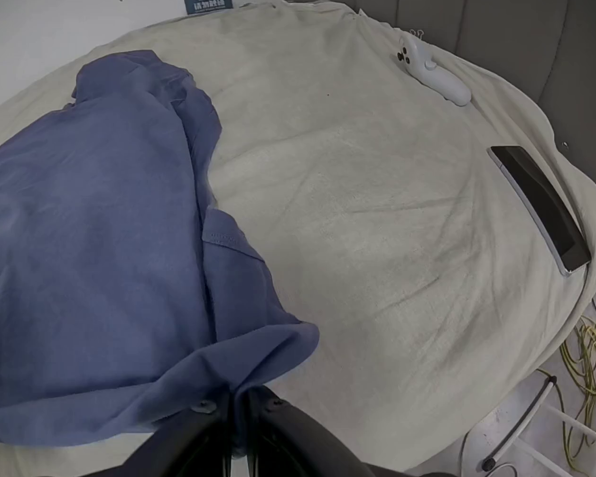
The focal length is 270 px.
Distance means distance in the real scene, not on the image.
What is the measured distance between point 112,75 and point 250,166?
0.894 ft

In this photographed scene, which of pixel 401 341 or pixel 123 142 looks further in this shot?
pixel 123 142

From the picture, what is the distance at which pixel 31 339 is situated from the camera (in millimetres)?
116

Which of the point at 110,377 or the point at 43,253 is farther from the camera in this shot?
the point at 43,253

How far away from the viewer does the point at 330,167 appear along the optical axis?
0.20m

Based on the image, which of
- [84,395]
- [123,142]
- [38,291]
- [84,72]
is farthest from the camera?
[84,72]

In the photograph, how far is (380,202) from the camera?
18.4cm

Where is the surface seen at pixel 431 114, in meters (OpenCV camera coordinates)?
(0.151, -0.137, 0.262)

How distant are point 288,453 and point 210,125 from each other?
0.24m

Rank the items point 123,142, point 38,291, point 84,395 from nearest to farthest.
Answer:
point 84,395, point 38,291, point 123,142

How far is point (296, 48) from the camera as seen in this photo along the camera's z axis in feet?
1.11

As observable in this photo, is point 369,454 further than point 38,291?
No

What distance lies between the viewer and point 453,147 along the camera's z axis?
0.23 meters

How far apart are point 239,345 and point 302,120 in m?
0.20

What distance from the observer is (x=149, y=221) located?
0.16 meters

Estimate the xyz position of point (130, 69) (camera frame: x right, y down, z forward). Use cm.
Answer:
(-20.1, -23.2, 26.4)

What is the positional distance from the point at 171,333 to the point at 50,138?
0.987 feet

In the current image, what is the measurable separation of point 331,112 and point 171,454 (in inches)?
10.71

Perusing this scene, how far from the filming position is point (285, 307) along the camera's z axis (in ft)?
0.46

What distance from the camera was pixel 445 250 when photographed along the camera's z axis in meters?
0.17

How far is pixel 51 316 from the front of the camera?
0.13 metres

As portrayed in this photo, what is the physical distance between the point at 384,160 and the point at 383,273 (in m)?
0.10

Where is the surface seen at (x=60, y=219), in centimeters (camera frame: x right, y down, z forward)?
(-18.8, -2.2, 15.9)
